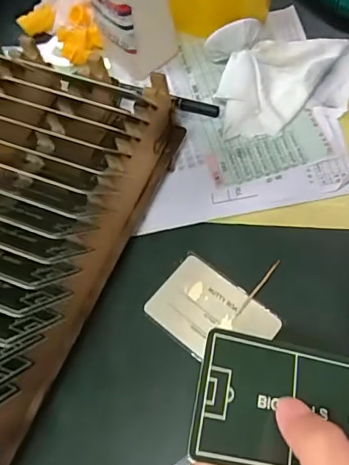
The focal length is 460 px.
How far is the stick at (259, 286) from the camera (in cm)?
33.1
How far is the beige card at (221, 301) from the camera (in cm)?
32.3
